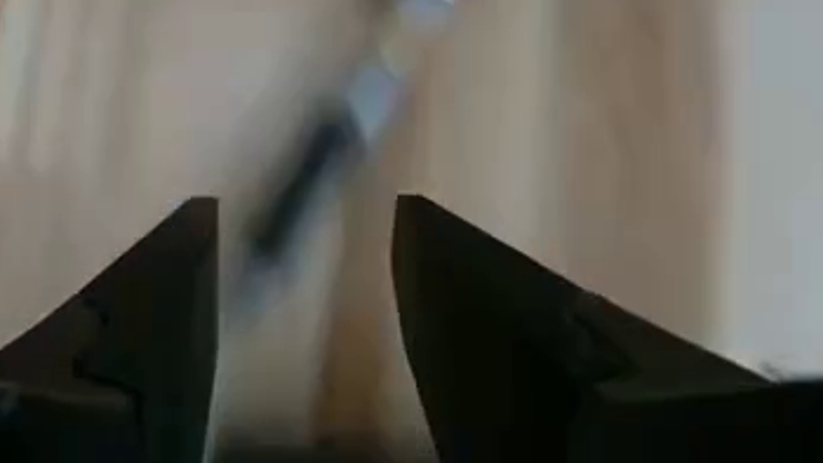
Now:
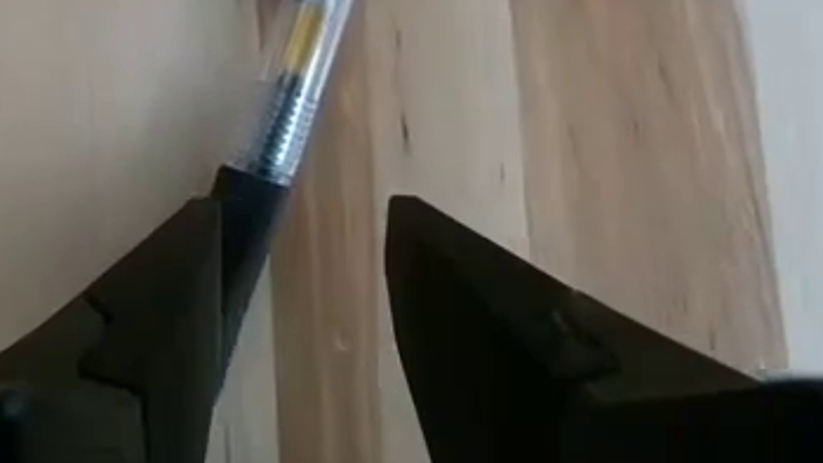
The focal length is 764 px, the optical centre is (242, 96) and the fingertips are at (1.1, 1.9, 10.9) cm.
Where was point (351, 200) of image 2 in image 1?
[414, 170]
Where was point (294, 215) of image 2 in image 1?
[370, 171]
